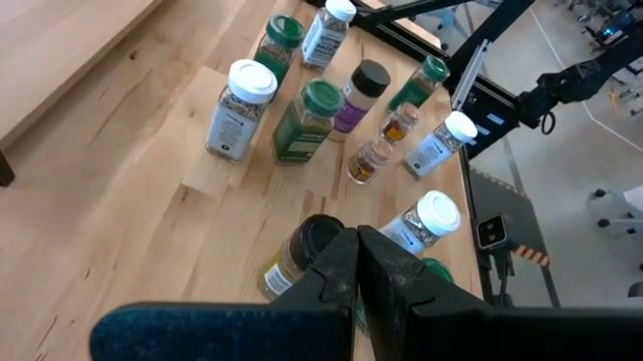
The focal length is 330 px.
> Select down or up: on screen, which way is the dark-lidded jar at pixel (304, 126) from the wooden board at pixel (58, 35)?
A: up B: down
B
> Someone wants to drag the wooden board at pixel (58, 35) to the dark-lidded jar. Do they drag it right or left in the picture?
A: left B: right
B
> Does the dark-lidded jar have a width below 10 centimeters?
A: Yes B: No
A
